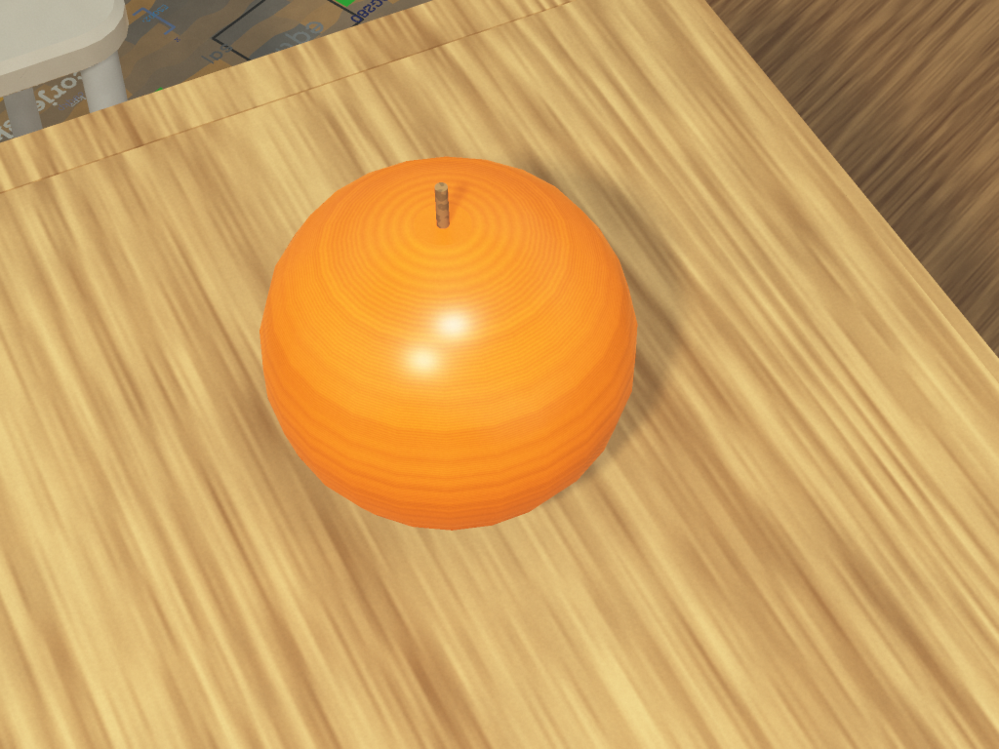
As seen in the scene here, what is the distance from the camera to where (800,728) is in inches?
16.58

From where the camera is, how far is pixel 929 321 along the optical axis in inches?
19.15

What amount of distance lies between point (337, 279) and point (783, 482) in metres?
0.112

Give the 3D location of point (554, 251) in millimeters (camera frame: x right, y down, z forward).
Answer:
(11, -24, 413)

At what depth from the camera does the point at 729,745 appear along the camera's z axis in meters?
0.419

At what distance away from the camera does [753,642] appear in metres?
0.434

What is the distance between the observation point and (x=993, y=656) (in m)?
0.431

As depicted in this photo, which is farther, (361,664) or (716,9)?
(716,9)

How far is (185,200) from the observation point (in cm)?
51.4

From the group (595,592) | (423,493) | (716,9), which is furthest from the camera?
(716,9)

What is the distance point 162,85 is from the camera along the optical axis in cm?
208.0

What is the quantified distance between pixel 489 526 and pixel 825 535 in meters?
0.071

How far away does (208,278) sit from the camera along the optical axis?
49.8 centimetres

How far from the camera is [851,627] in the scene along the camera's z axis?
0.435m

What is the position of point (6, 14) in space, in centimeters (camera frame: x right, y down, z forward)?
(-33.6, -24.6, 145.9)

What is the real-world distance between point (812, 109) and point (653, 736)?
1.575 feet

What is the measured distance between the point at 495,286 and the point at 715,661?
0.091 meters

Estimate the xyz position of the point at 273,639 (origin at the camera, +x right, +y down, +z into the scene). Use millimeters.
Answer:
(-46, 54, 436)

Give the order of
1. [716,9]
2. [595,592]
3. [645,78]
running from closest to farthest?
[595,592], [645,78], [716,9]

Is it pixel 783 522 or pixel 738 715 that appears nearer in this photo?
pixel 738 715

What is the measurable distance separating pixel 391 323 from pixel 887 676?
0.403 feet
